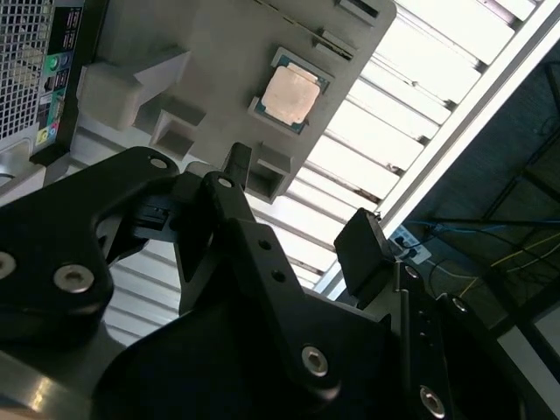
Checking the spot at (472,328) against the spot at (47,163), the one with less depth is the spot at (472,328).
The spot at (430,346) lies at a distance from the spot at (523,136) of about 137.2 centimeters.
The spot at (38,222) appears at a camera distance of 6.6 centimeters.
